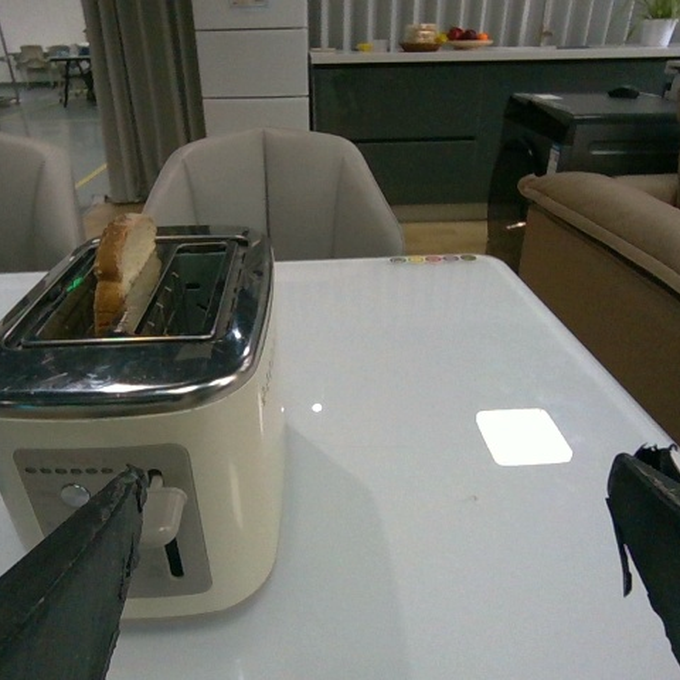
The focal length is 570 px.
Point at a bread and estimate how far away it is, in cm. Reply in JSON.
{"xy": [128, 240], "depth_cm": 34.0}
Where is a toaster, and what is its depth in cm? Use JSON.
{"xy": [169, 395], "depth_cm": 25.6}
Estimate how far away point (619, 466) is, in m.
0.097
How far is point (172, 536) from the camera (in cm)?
25.6
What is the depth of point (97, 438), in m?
0.259
